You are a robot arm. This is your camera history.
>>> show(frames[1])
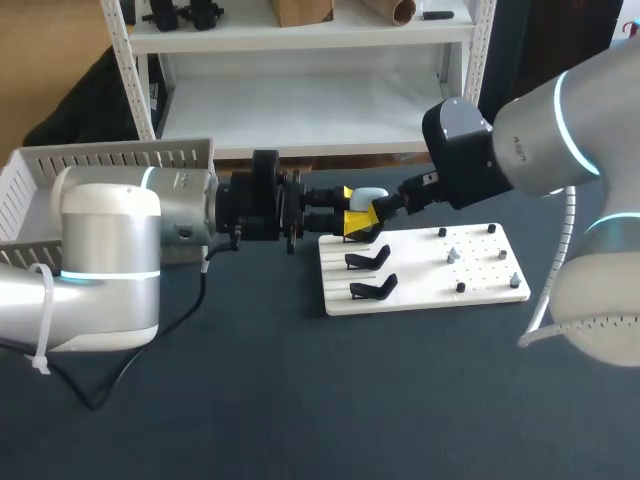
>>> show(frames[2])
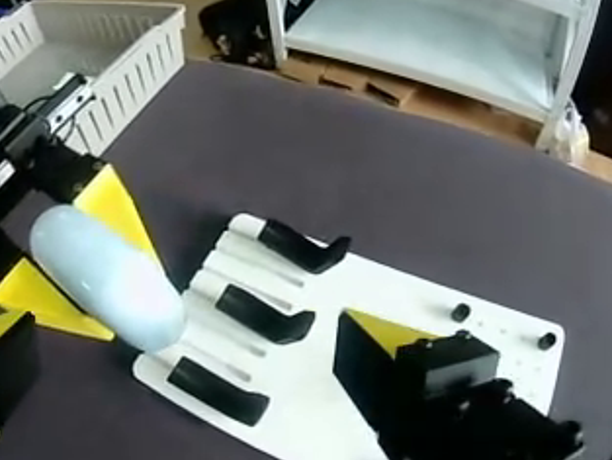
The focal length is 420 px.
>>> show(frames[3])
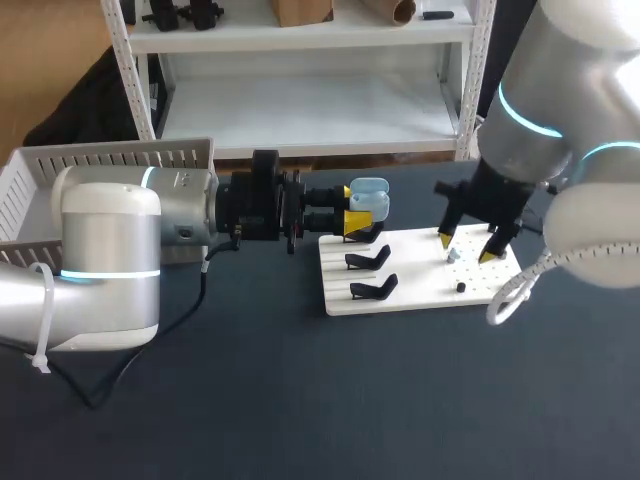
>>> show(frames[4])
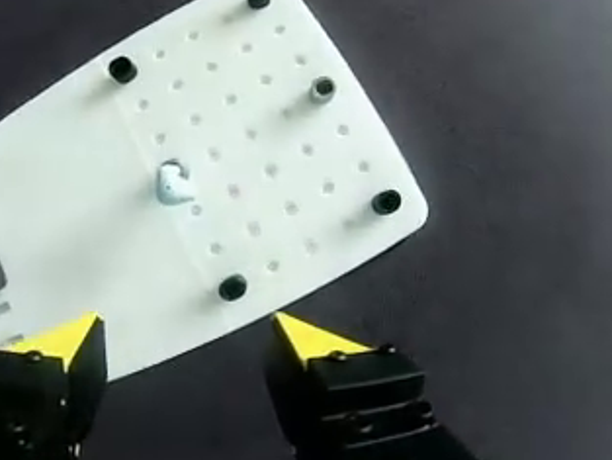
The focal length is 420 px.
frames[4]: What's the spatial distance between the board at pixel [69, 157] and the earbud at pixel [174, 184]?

They're about 7.7 cm apart.

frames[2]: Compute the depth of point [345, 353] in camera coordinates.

Approximately 11.1 cm.

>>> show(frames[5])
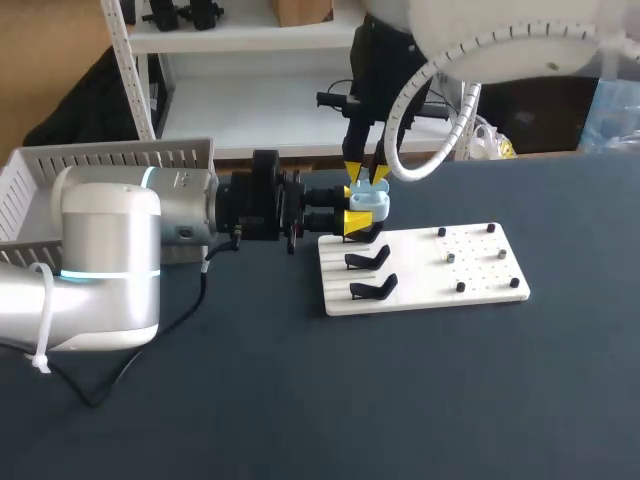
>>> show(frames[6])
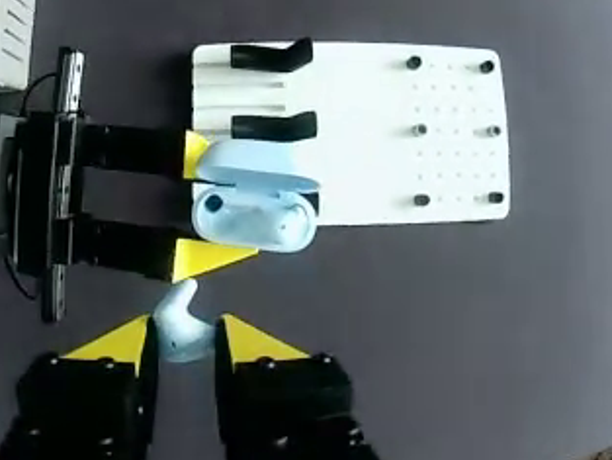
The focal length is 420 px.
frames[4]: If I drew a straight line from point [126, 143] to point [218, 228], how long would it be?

approx 6.3 cm

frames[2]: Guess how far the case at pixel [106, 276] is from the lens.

The camera is 10.4 cm from the case at pixel [106, 276].

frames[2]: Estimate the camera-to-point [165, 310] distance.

11.6 cm or so.

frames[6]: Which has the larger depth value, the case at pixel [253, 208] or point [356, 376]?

Point [356, 376], I'd say.

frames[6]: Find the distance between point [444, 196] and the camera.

Depth: 36.3 cm.

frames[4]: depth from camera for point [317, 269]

I'd say 19.6 cm.

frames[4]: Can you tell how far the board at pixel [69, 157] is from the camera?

I'd say 18.5 cm.

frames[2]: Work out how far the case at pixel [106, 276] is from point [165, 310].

~2.1 cm

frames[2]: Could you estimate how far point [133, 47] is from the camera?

Around 36.6 cm.

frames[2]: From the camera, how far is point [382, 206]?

That's 35.7 cm.

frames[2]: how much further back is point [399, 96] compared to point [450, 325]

Estimated 121.7 cm.

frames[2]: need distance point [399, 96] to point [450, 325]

roughly 136.6 cm

